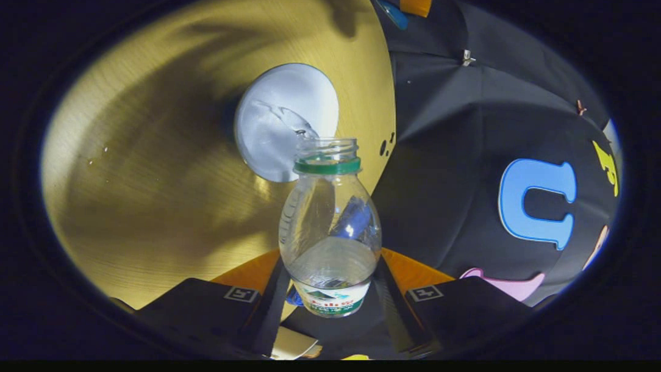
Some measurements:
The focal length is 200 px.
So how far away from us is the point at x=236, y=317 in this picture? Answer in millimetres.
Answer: Roughly 53 mm.
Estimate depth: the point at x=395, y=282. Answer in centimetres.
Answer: 8.8 cm from the camera.
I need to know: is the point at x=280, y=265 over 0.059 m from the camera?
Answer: yes
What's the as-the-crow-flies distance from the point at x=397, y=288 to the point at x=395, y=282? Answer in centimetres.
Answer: My estimate is 0.5 cm.
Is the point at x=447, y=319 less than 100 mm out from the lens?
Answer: yes
